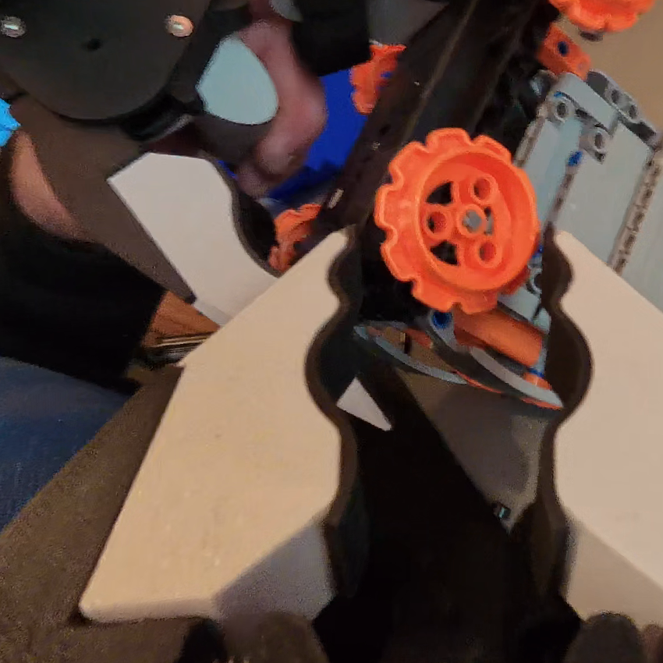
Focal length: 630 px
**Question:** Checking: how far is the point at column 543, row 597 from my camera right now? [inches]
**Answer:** 7.7 in

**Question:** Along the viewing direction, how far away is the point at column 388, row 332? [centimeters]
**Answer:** 22.7 cm

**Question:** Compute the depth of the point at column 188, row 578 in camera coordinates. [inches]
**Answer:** 2.8 in

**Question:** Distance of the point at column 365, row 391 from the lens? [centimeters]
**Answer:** 17.9 cm

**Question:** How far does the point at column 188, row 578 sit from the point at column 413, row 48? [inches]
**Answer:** 7.2 in

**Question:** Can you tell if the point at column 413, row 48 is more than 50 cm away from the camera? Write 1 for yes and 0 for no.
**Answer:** 0

